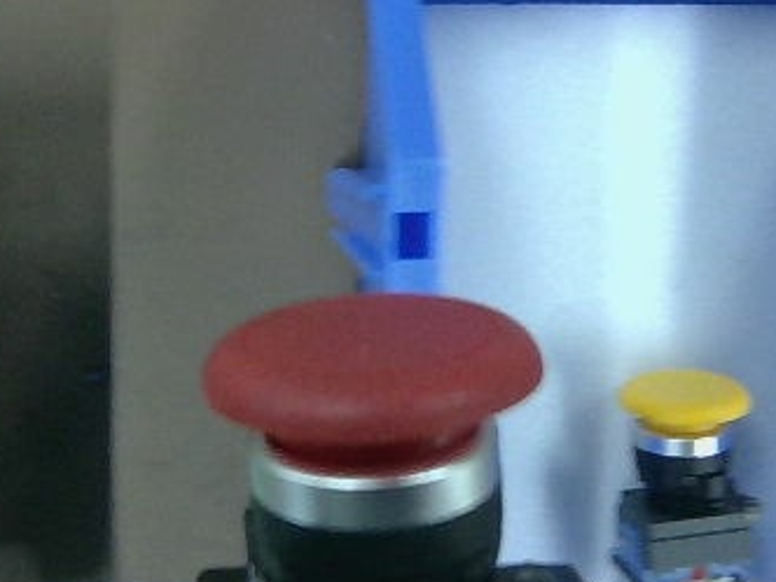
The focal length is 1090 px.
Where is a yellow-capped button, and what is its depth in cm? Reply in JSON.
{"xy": [679, 403], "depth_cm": 32.7}
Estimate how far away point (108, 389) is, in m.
0.373
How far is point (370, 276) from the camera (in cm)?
27.3
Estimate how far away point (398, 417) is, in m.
0.124
